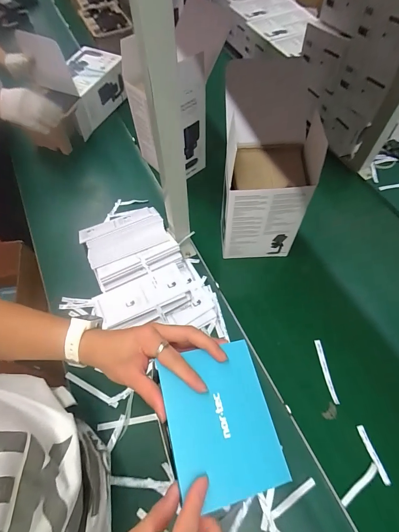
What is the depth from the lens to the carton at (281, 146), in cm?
58.9
